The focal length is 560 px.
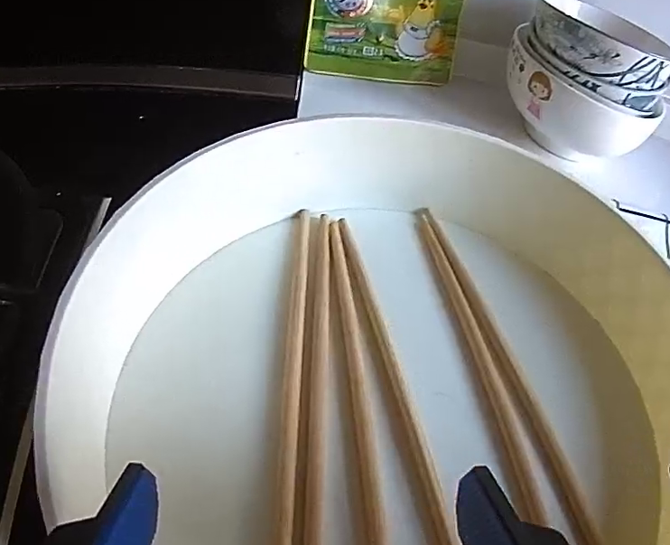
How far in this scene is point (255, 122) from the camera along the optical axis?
14.89 inches

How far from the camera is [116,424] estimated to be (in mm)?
203

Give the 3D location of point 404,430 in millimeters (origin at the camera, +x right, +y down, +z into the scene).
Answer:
(29, 65, 223)

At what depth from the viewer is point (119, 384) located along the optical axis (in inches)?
8.41

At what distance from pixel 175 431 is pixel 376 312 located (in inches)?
4.11

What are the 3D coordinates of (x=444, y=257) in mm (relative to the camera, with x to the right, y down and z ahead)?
(57, -8, 283)

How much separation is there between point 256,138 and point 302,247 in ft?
0.191

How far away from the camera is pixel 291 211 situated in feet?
0.929

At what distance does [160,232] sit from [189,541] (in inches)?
4.93

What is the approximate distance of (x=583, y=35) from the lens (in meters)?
0.322

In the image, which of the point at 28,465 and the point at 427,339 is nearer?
the point at 28,465

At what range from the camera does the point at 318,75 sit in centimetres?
43.3

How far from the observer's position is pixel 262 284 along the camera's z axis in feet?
0.846

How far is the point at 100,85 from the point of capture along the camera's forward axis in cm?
38.5

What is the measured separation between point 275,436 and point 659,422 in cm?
19.4

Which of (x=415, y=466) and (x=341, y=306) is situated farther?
(x=341, y=306)

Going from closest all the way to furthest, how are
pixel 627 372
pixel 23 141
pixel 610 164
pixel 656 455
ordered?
pixel 656 455 → pixel 627 372 → pixel 23 141 → pixel 610 164

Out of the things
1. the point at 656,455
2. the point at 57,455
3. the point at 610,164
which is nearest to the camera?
the point at 57,455

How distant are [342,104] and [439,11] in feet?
0.375

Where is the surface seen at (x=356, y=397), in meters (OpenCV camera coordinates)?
(0.009, 0.052, 0.226)

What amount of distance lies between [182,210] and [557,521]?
0.692ft

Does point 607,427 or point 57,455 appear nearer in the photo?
point 57,455

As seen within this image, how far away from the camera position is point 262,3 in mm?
357
